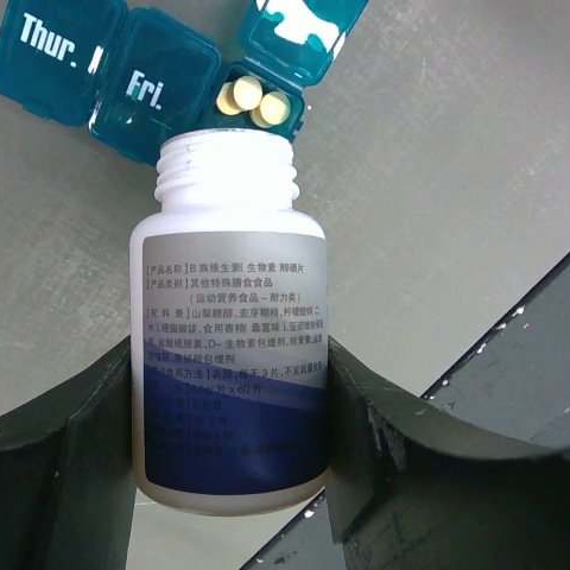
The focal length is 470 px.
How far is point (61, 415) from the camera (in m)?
0.083
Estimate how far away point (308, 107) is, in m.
0.163
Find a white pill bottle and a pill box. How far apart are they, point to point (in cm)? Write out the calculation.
White pill bottle: at (228, 266), depth: about 9.8 cm
Pill box: at (131, 74), depth: about 13.1 cm
Difference across the image: about 6.2 cm
Depth difference = 13.1 - 9.8 = 3.3 cm
Distance = sqrt(difference across the image^2 + depth difference^2) = sqrt(6.2^2 + 3.3^2) = 7.0 cm
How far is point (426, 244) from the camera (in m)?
0.190
